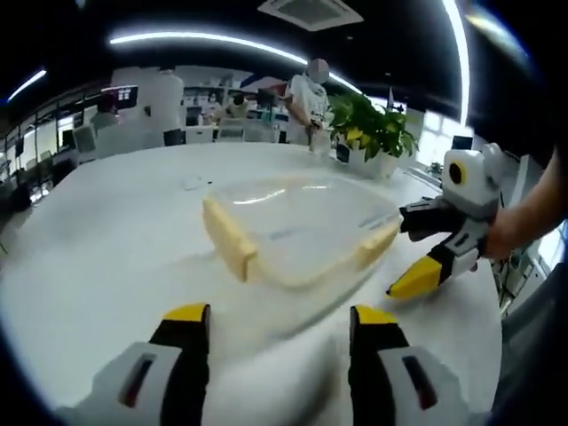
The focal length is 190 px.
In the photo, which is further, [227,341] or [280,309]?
[280,309]

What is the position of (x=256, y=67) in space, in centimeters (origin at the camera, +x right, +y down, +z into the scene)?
(-69.5, -430.1, 398.8)

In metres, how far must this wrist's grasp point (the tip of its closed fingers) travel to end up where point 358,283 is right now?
0.097

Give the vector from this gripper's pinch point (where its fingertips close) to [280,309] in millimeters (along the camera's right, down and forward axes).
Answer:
(1, 21, 15)

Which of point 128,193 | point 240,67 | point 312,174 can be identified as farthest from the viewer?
point 240,67

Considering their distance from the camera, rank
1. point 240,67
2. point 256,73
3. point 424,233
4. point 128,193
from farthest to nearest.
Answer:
1. point 256,73
2. point 240,67
3. point 128,193
4. point 424,233

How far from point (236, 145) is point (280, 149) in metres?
0.219

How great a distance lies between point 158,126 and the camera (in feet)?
5.223

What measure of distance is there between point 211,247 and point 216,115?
4207 mm

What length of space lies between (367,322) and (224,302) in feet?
0.353

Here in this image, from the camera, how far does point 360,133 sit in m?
0.534

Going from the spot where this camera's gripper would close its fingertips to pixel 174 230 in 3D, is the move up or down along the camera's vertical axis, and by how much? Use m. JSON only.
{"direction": "up", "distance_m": 0.038}

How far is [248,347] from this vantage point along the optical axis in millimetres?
105

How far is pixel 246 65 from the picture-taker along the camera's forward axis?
3791mm

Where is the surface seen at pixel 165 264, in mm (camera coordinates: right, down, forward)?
(-114, 43, 155)

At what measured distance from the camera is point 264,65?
12.733 feet

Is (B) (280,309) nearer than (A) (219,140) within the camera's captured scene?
Yes

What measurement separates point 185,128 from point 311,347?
290.7 cm

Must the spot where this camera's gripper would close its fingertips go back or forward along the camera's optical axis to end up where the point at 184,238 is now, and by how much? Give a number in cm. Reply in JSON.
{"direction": "forward", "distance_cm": 7.1}

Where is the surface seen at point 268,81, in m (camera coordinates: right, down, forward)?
(-0.396, -4.213, 4.558)

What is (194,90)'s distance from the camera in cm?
362.2

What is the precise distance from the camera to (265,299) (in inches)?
5.72

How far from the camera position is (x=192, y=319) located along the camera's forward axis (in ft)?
0.274

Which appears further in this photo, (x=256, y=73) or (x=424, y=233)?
(x=256, y=73)

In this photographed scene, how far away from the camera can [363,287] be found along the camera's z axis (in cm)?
17.0

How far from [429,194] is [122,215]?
42.95 inches

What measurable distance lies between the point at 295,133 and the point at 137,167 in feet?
4.057
